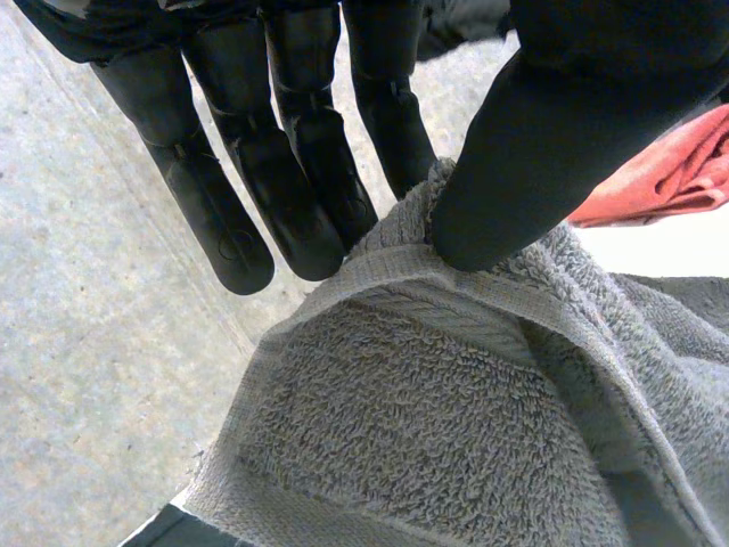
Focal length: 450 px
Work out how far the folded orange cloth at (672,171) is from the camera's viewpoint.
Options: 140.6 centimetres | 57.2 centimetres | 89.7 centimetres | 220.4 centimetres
57.2 centimetres
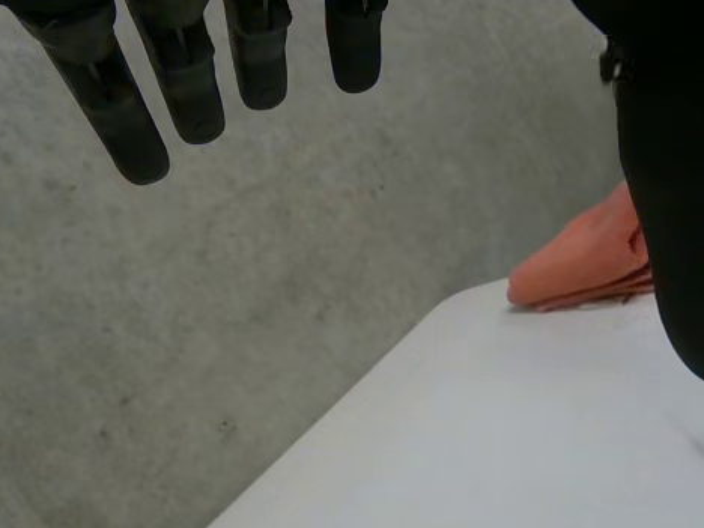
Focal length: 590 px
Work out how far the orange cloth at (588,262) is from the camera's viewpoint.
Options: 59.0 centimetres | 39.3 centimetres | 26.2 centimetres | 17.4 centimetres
59.0 centimetres
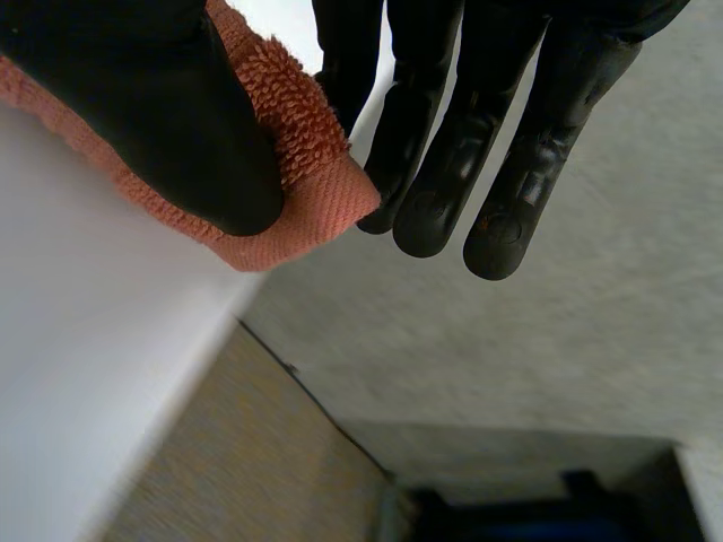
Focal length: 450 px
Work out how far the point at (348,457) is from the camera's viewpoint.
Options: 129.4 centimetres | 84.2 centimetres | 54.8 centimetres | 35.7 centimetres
129.4 centimetres
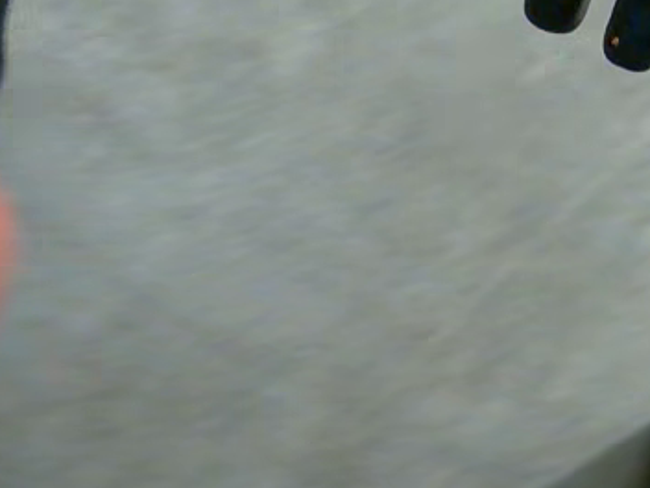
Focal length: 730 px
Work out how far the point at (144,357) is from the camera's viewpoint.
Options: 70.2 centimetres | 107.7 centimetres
70.2 centimetres
